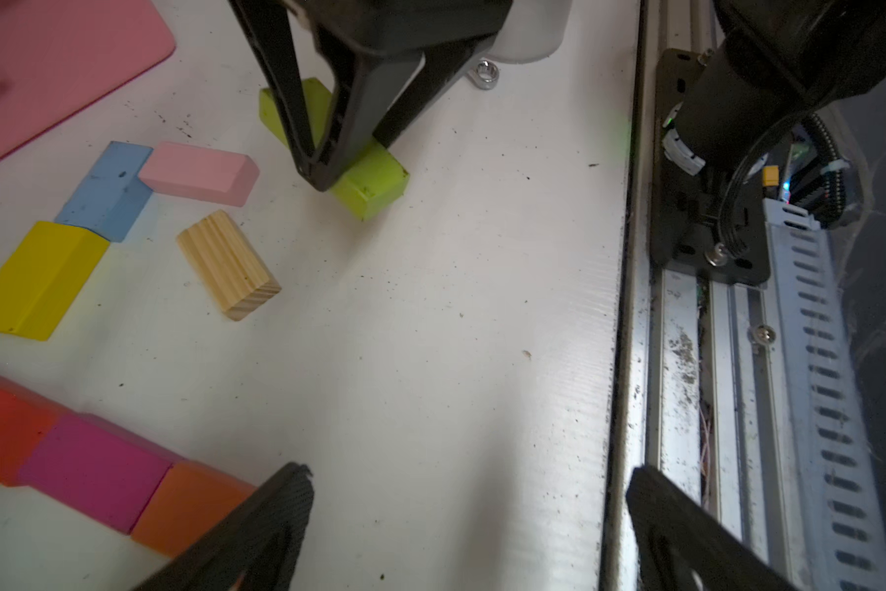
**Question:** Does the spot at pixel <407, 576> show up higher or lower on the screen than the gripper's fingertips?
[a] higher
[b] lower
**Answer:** [b]

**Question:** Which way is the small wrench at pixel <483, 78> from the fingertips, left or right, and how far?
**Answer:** Right 10 mm

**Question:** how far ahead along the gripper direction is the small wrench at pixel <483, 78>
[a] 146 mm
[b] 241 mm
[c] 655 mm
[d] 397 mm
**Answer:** [b]

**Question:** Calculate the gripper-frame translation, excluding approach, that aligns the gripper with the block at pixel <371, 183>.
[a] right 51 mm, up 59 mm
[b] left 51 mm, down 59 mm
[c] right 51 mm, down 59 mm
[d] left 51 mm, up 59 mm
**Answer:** [d]

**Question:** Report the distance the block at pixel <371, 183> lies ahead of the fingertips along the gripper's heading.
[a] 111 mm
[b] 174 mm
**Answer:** [a]

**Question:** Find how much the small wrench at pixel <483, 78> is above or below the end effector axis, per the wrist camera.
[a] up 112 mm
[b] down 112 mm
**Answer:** [a]

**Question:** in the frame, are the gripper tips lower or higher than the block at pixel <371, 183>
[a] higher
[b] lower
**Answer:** [b]

